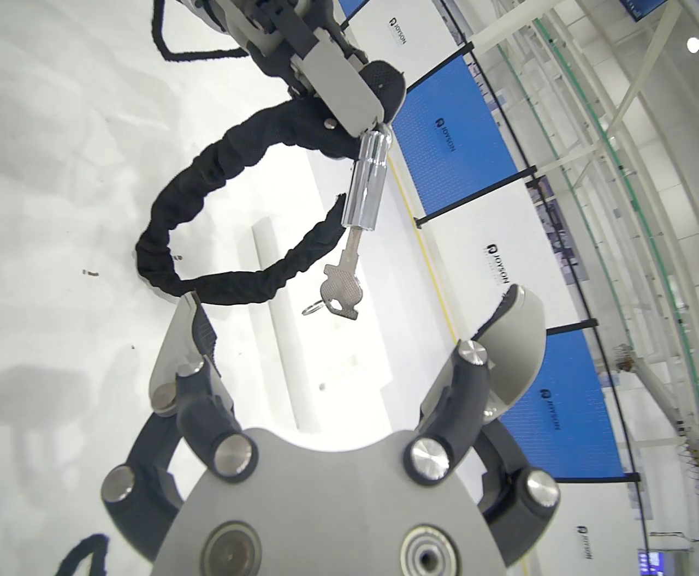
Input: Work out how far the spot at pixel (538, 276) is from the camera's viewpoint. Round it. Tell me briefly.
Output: Depth: 2.6 metres.
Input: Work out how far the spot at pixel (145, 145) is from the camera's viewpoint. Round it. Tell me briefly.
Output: Depth: 0.3 metres.
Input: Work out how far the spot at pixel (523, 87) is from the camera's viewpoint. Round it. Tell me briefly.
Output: Depth: 3.3 metres.
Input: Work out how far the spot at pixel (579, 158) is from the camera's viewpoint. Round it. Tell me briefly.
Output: Depth: 3.2 metres.
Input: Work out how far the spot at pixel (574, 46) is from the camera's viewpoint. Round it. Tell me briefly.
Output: Depth: 2.9 metres.
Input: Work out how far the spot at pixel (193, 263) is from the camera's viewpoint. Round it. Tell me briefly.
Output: Depth: 0.3 metres.
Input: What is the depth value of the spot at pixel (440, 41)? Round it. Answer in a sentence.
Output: I'd estimate 3.0 metres.
